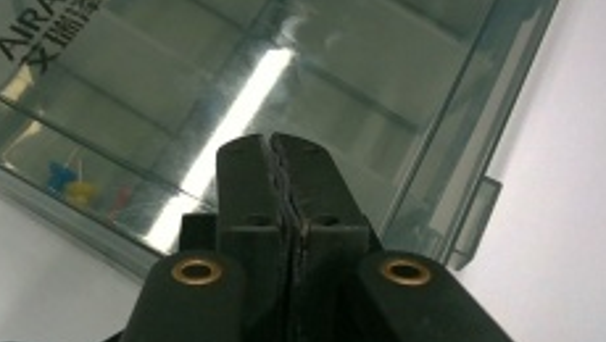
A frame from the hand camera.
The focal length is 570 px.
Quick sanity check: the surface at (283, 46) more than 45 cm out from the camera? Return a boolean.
false
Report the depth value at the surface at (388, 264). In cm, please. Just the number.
8.2
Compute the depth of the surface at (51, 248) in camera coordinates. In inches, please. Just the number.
6.1
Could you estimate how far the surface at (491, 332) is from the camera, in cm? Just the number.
6.9
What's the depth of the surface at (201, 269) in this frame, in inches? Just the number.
3.1
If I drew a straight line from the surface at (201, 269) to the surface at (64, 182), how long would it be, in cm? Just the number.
10.1
